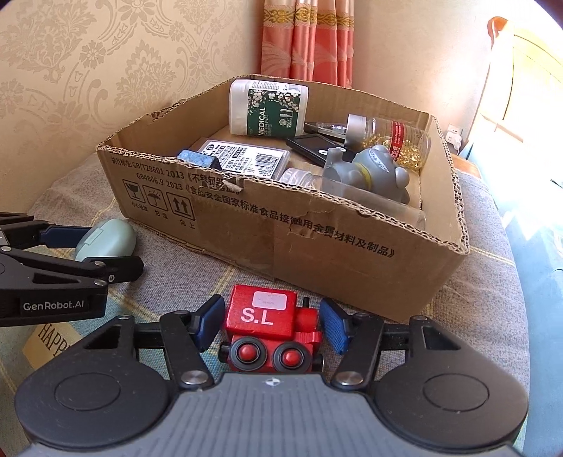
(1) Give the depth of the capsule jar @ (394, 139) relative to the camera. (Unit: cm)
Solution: 23.3 cm.
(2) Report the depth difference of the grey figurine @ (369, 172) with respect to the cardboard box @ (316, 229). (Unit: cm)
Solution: 5.5 cm.
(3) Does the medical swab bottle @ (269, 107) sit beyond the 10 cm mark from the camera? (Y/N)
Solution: Y.
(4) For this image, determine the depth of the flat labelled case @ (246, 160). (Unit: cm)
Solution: 22.6 cm.
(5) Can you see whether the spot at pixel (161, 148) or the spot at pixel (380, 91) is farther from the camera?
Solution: The spot at pixel (380, 91).
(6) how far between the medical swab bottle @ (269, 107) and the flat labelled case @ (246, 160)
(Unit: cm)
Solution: 7.6 cm.
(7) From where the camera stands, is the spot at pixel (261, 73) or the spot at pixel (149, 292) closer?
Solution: The spot at pixel (149, 292).
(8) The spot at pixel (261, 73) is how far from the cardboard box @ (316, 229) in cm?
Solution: 82.3 cm.
